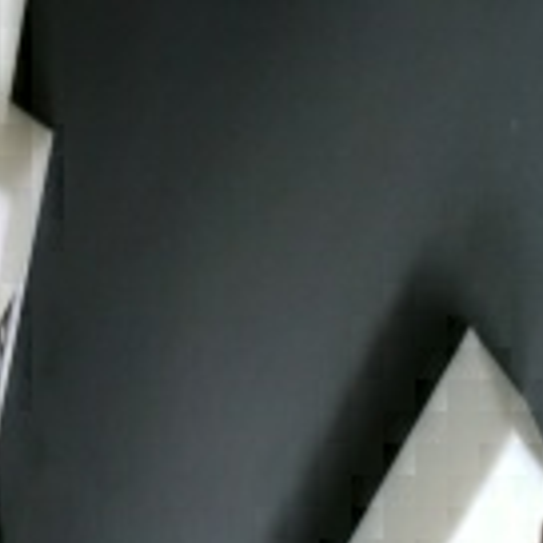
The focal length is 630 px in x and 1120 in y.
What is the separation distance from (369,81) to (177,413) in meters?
0.07

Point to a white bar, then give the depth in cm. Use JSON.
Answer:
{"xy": [489, 517], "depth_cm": 14.9}

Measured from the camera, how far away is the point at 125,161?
0.16 metres

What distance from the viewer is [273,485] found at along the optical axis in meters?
0.18

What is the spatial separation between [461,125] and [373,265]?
29mm

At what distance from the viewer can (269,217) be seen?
16.4cm

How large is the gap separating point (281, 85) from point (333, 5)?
0.02 metres

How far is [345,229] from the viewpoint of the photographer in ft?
0.54

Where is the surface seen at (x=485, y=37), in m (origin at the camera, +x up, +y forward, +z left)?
(0.032, 0.156, -0.051)

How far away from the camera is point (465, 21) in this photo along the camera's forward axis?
0.15 meters

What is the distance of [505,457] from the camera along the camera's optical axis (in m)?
0.15

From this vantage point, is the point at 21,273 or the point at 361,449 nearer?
the point at 21,273

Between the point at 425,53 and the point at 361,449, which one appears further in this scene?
the point at 361,449

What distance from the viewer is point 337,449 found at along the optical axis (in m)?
0.18

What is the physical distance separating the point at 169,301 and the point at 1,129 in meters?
0.05

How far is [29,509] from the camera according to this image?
18.1cm

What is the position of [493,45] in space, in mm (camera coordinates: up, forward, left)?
(31, 156, -53)
